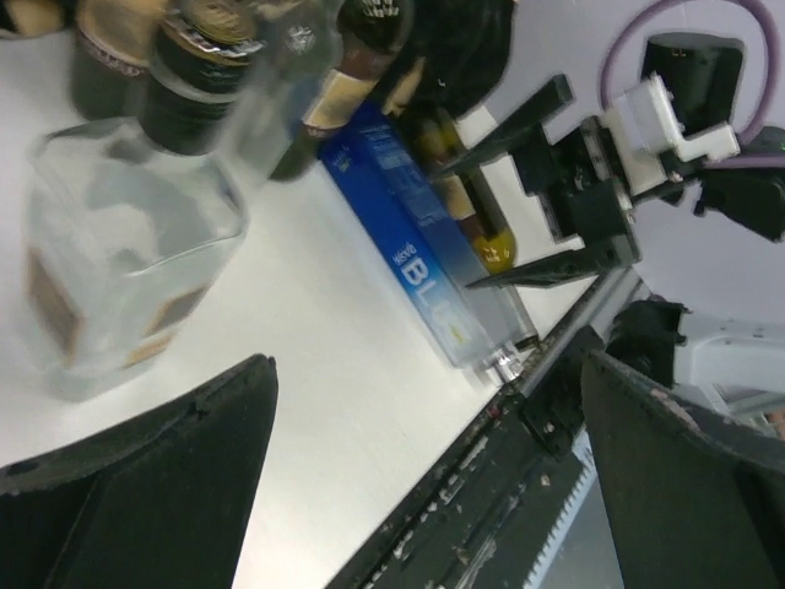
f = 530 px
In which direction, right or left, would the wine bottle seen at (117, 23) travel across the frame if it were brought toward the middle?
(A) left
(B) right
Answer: (B)
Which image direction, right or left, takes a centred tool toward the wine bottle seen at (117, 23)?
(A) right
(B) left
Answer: (B)
